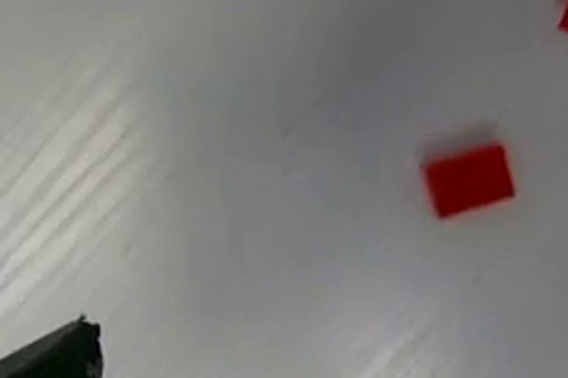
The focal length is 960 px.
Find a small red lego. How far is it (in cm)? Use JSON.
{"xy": [469, 179], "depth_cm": 27.0}
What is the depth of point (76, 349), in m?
0.138
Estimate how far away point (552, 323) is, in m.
0.292
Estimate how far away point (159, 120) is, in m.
0.267
